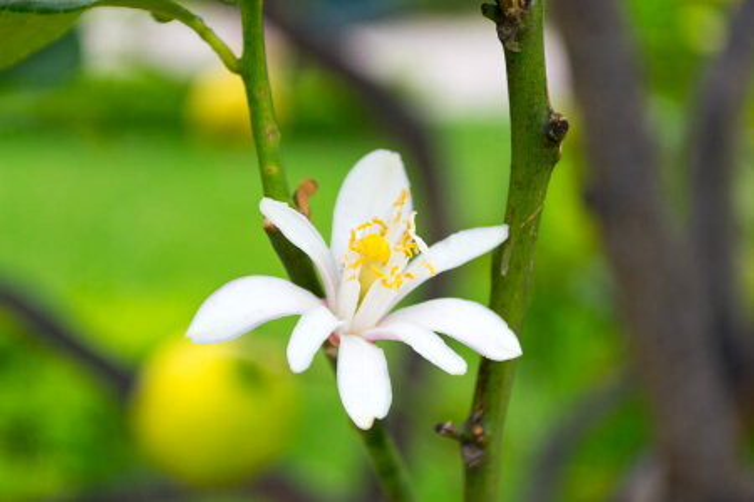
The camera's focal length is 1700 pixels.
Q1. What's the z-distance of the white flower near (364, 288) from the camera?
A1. Depth: 26.8 cm.

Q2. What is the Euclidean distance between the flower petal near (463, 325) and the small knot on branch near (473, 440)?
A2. ~1.9 cm

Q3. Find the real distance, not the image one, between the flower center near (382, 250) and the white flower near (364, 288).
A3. Best guess: 0.9 cm.

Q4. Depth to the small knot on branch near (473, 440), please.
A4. 25.2 cm from the camera.

